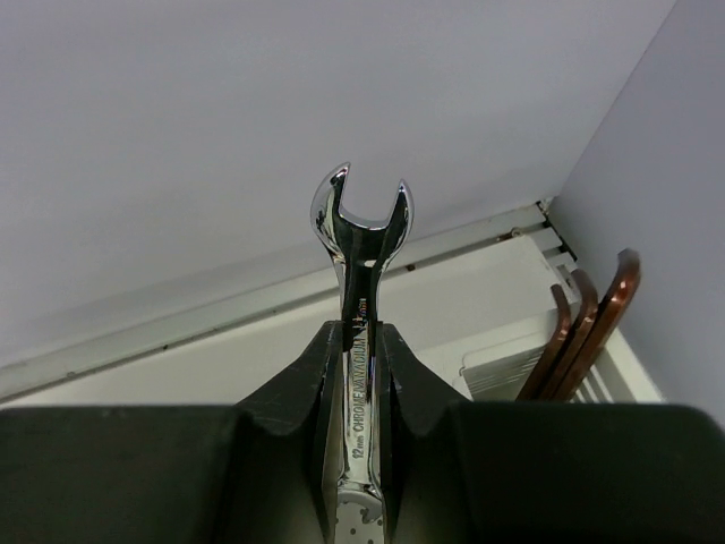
Tell me the distance from the camera to the white container at (499, 365).
Options: 42.2 centimetres | 11.6 centimetres | 6.1 centimetres | 22.1 centimetres
22.1 centimetres
camera distance: the silver wrench at (363, 227) less than the spot at pixel (176, 153)?
Options: No | Yes
Yes
I need the actual distance from the spot at pixel (466, 31) to the silver wrench at (363, 227), not the on-screen one.
Options: 10.8 centimetres | 16.9 centimetres
16.9 centimetres
Give the depth of the spot at pixel (26, 113) relative to the camera.
Options: 62.4 centimetres | 11.1 centimetres | 19.7 centimetres | 35.1 centimetres
19.7 centimetres
